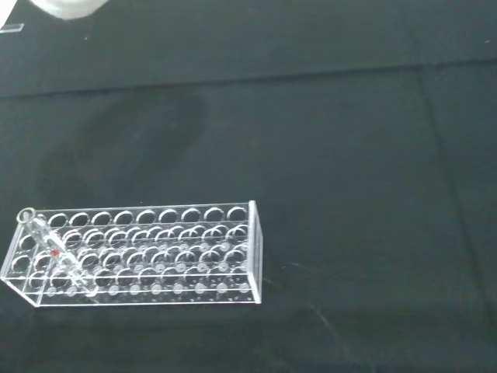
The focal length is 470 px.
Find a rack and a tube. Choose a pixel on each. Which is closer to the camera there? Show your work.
Rack: pixel (172, 260), depth ~ 53.4 cm
Tube: pixel (53, 252), depth ~ 45.9 cm
Depths: 45.9 < 53.4
Closer to the camera: tube
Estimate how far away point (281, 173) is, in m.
0.60
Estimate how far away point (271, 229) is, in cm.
55.0
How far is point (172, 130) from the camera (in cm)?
66.5
